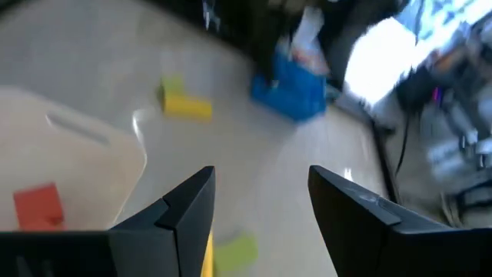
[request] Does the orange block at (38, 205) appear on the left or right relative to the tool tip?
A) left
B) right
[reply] A)
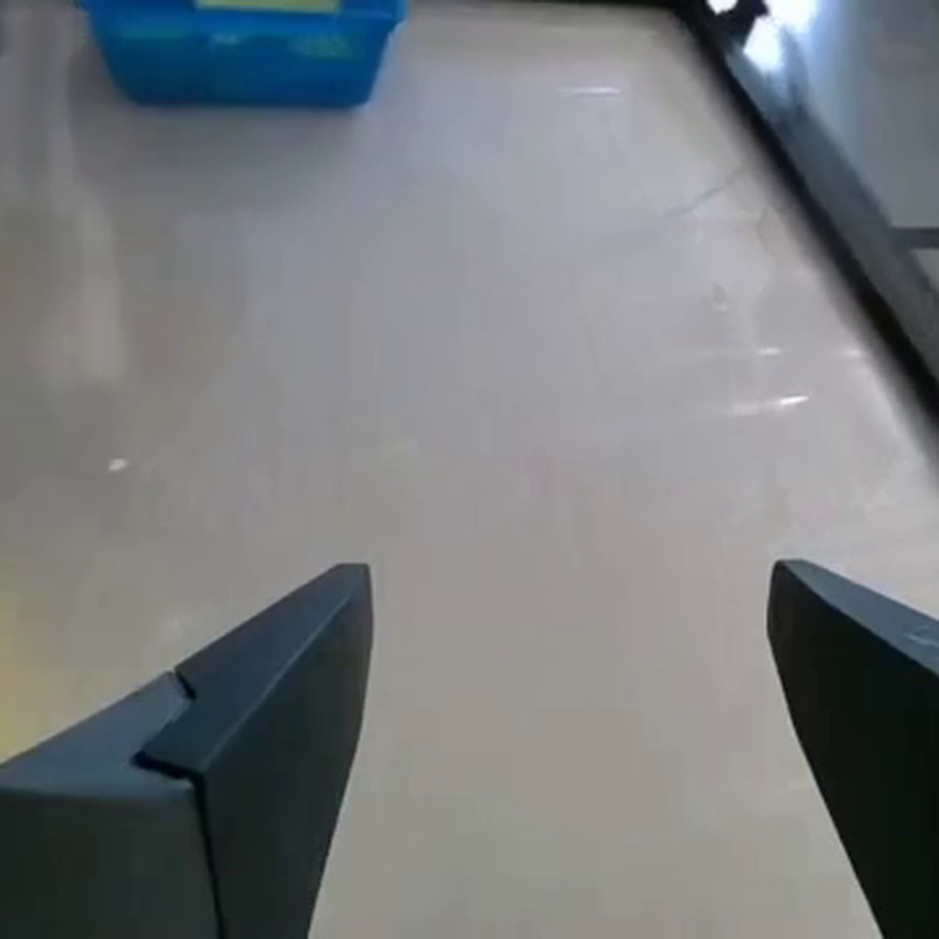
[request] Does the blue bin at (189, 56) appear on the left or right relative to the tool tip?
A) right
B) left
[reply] B)
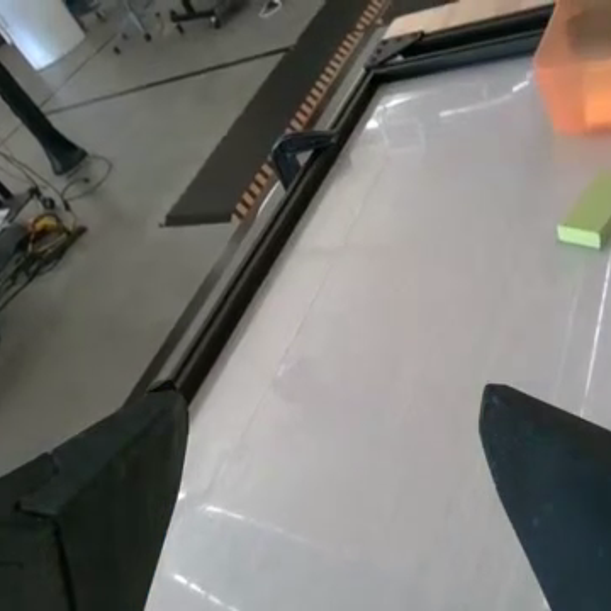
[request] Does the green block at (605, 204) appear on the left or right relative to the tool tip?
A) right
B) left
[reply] A)
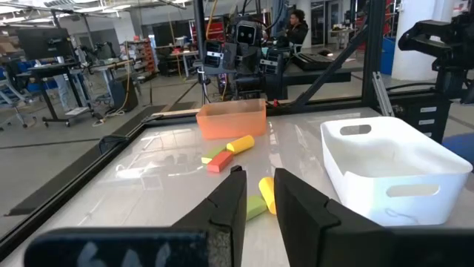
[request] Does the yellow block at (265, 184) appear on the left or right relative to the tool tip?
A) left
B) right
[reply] B)
